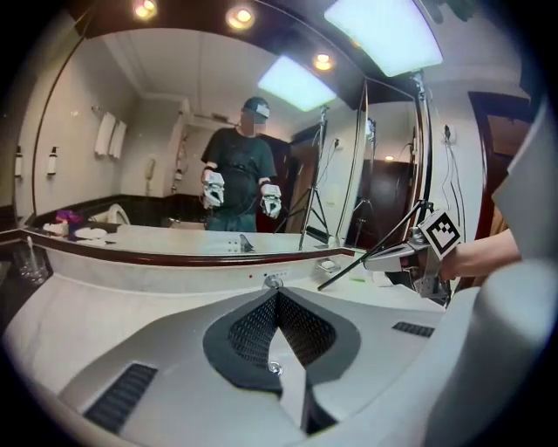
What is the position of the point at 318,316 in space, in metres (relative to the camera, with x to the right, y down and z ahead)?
(0.024, 0.055, 0.064)

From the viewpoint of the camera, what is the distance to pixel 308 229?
48.66 inches

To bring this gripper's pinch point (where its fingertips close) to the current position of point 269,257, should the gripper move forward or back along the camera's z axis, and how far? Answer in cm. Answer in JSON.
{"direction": "forward", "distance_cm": 30.8}

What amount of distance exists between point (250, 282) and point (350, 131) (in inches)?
50.35

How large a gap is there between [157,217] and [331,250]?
1.998 m

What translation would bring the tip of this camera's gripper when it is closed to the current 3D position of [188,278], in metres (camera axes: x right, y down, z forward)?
(-0.252, 0.106, 0.198)

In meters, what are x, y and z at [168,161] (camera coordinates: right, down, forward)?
(-1.455, -0.815, 1.381)

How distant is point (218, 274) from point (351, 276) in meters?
0.602

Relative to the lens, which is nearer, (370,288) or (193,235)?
(370,288)

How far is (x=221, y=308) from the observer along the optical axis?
0.071 m

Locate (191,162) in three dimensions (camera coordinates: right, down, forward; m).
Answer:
(-1.273, -0.877, 1.663)

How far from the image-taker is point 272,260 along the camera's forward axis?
42.1cm

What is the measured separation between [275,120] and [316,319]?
203.2 cm

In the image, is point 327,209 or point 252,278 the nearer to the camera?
point 252,278

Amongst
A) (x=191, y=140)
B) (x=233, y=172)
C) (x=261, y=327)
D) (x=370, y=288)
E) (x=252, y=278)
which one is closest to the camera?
(x=261, y=327)

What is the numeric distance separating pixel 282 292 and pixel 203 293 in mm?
364

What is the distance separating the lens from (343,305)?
7.2 cm

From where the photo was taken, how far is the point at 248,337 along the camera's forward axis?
6.7 centimetres

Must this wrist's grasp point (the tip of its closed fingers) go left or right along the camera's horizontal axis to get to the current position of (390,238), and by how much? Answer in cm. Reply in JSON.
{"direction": "right", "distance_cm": 38.3}

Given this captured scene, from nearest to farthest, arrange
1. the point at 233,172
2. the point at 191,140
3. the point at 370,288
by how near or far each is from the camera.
1. the point at 370,288
2. the point at 233,172
3. the point at 191,140

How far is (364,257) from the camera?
39.7 cm

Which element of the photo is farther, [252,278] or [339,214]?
[339,214]

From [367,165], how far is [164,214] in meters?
2.355

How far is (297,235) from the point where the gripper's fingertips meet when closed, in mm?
1074

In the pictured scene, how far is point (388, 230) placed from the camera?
2.331ft

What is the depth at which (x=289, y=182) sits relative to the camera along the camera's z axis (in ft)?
6.024

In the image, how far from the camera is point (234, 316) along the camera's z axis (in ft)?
0.212
